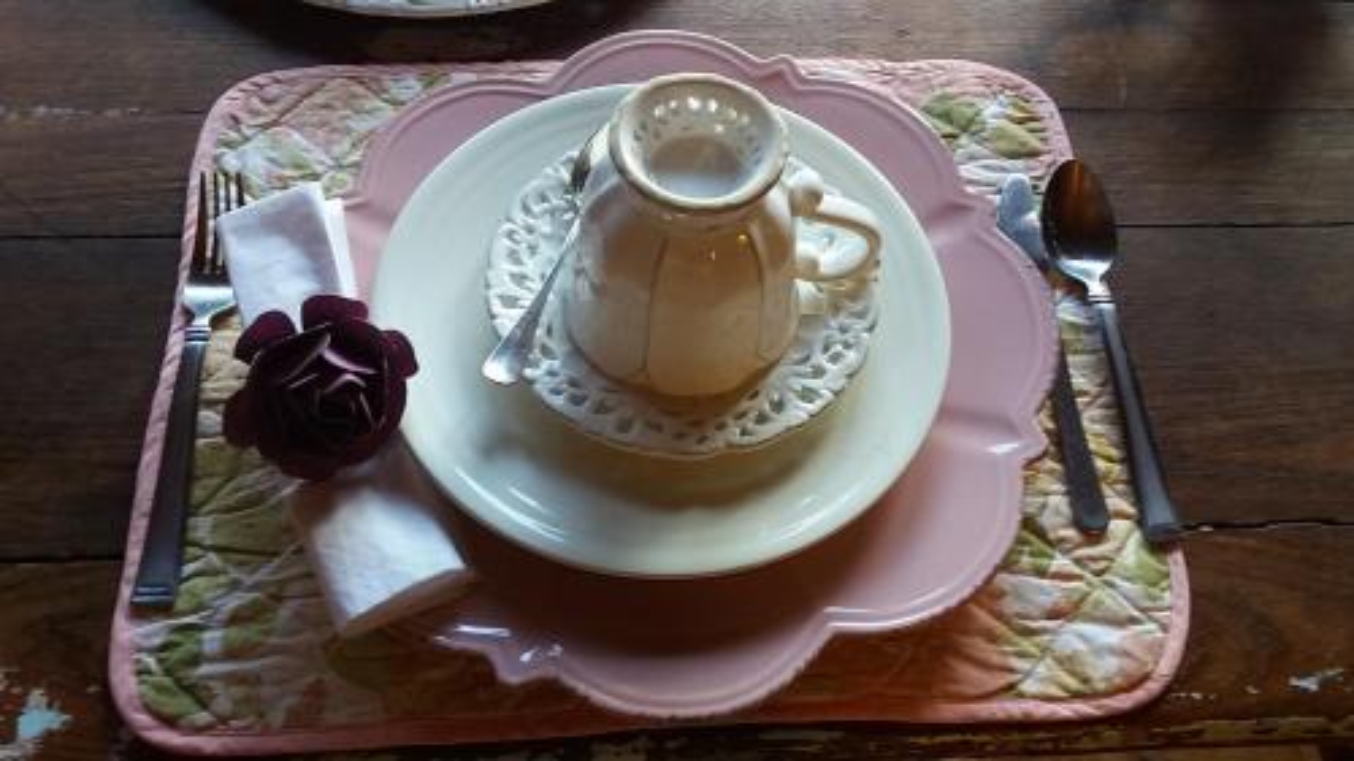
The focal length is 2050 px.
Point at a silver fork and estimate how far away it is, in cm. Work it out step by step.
Position in the image: (182, 404)
Opposite edges: (155, 605), (220, 177)
Span in pixels = √((220 − 155)² + (605 − 177)²) = 433 px
Physical span ≈ 19.9 cm
Depth = focal length × physical span / span in pixels = 2050 × 19.9 / 433 = 94.2 cm
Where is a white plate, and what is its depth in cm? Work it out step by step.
Position in the image: (613, 483)
Opposite edges: (375, 315), (911, 450)
Span in pixels = √((911 − 375)² + (450 − 315)²) = 553 px
Physical span ≈ 24.6 cm
Depth = focal length × physical span / span in pixels = 2050 × 24.6 / 553 = 91.2 cm
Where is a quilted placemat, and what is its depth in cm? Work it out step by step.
Position in the image: (437, 694)
Opposite edges: (136, 515), (1176, 556)
Span in pixels = √((1176 − 136)² + (556 − 515)²) = 1041 px
Physical span ≈ 46.7 cm
Depth = focal length × physical span / span in pixels = 2050 × 46.7 / 1041 = 92.0 cm
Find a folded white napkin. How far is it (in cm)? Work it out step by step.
Position in the image: (380, 494)
Opposite edges: (272, 196), (402, 613)
Span in pixels = √((402 − 272)² + (613 − 196)²) = 437 px
Physical span ≈ 19.1 cm
Depth = focal length × physical span / span in pixels = 2050 × 19.1 / 437 = 89.6 cm
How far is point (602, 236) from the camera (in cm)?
86.9
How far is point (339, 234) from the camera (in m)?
0.96
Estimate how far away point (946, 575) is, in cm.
90.1
